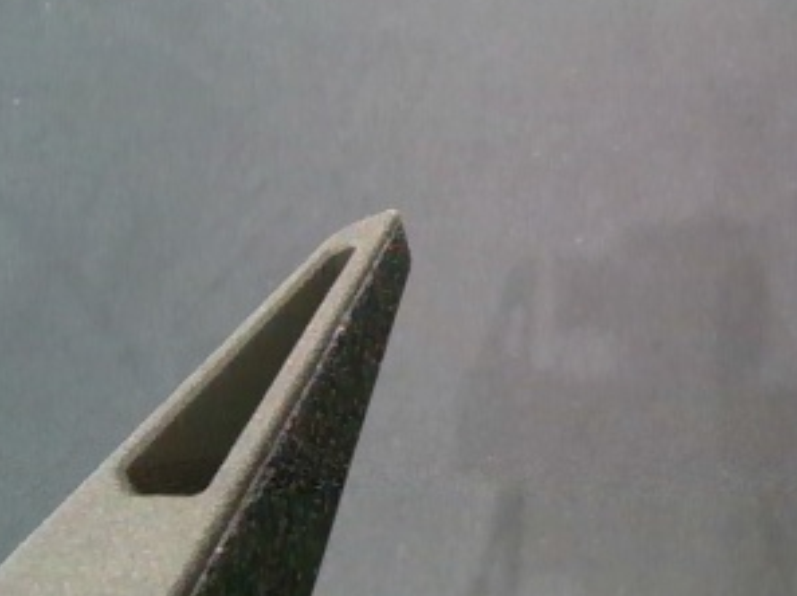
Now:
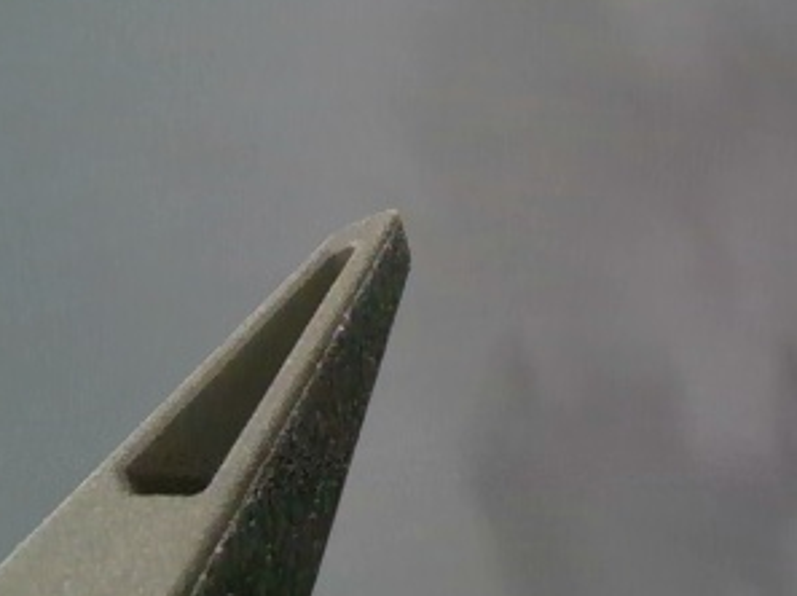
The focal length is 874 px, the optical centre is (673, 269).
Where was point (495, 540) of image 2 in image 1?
[591, 350]
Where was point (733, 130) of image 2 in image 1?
out of view
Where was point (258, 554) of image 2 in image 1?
on the gripper
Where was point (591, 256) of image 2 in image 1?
[766, 64]
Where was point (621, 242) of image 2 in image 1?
out of view
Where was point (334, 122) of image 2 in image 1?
out of view
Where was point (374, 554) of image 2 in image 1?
[438, 338]
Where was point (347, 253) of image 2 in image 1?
on the gripper
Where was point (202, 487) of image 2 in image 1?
on the gripper
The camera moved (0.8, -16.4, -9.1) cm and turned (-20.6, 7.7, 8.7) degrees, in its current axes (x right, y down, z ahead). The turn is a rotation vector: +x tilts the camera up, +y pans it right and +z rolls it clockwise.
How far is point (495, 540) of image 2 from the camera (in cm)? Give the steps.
Same point in image 1: (591, 350)
Lens distortion: small
Without the rotation = (591, 350) rotated by (20.6, -7.7, -8.7) degrees = (454, 51)
Disparity in y = 51 - 540 = -489 px
Pixels from centre = 51 - 269 = -218 px
Depth = (focal length * move down - pixels from centre * move ahead) / disparity = (874 * (-16.4) - (-218) * (-9.1)) / (-489) = (-14333.6 - 1983.8) / (-489) = -16317.4 / (-489) = 33.4 cm
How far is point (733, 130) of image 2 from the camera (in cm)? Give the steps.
Same point in image 1: out of view, so can't triangulate
Estimated depth: about 35.1 cm
